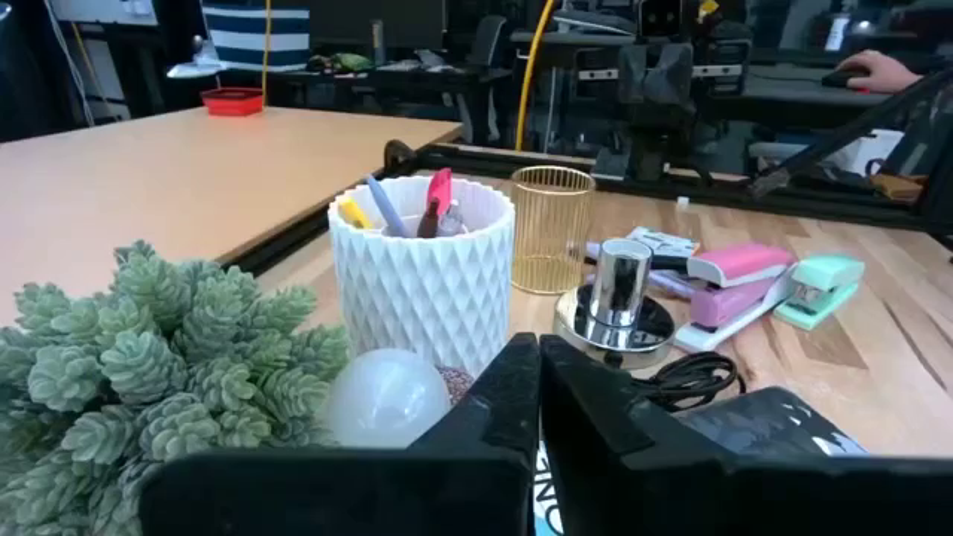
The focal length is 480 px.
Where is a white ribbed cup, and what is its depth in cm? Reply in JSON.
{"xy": [425, 282], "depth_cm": 26.6}
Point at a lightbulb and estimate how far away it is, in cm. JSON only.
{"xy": [384, 398], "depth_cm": 21.6}
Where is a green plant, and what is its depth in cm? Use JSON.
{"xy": [142, 367], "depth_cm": 16.2}
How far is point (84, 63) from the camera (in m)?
3.700
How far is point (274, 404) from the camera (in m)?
0.185
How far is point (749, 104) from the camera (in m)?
0.915
